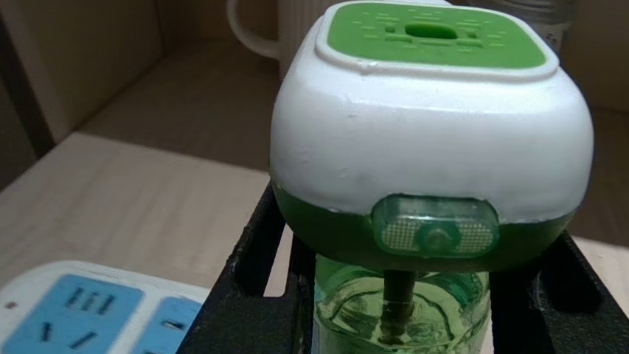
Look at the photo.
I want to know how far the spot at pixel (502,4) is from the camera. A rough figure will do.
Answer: 262 mm
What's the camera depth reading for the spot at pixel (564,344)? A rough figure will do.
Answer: 68 mm
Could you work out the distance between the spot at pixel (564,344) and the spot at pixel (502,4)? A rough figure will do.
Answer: 242 mm
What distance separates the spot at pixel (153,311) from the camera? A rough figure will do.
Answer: 176 mm
